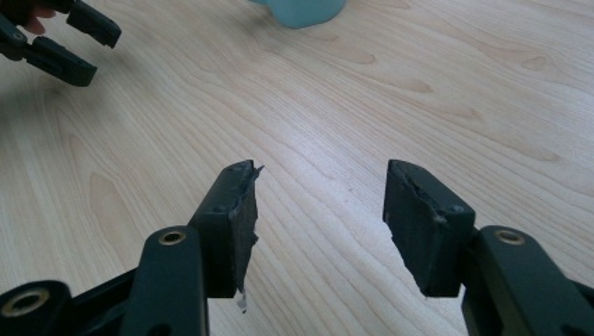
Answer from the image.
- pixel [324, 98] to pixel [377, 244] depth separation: 5.8 cm
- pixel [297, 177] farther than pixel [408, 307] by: 4.9 cm
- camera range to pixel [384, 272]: 16.2 cm
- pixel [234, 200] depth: 7.8 cm
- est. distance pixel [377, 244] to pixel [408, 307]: 3.5 cm
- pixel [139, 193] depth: 22.4 cm
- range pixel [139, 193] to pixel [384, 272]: 17.8 cm
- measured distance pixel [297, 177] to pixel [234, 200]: 12.5 cm
